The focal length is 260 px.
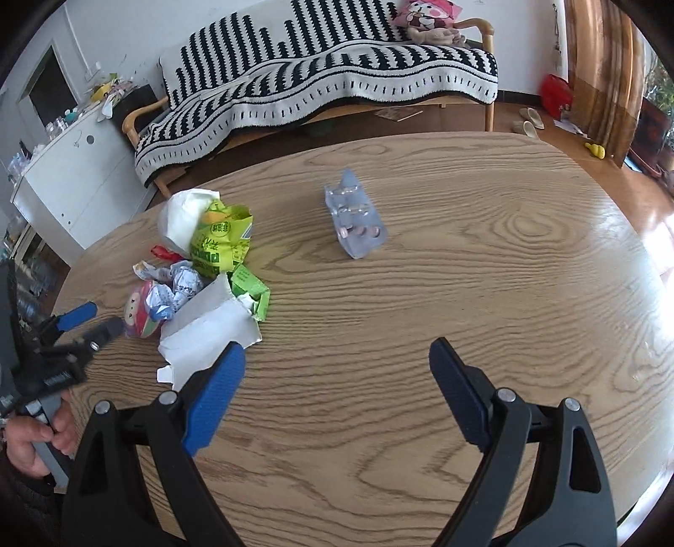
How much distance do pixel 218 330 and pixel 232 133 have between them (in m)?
0.910

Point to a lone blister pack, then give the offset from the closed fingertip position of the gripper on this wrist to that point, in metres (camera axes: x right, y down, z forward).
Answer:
(356, 219), offset (0.014, -0.083, 0.079)

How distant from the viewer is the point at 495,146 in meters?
0.280

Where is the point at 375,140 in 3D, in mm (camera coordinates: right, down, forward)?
(52, -193, 329)

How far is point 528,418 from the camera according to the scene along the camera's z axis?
53 millimetres

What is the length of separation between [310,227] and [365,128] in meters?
1.294

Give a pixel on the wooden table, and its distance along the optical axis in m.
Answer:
[463,294], 0.181 m

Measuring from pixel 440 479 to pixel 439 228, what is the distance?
8.03 inches

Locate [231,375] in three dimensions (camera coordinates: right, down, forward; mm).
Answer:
(-45, 42, 96)

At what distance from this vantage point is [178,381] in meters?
0.180

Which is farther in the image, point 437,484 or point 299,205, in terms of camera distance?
point 299,205

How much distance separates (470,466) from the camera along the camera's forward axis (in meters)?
0.113

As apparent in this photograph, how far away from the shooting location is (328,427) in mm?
149

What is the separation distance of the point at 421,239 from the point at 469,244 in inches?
1.73

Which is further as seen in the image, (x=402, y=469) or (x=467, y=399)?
(x=402, y=469)

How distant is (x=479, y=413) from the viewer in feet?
0.206

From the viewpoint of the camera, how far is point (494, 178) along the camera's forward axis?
0.802 ft

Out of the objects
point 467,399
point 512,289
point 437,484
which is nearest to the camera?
point 467,399

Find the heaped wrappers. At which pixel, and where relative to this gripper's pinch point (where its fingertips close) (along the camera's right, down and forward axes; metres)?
(210, 261), offset (-0.116, -0.049, 0.082)

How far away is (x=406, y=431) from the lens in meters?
0.138
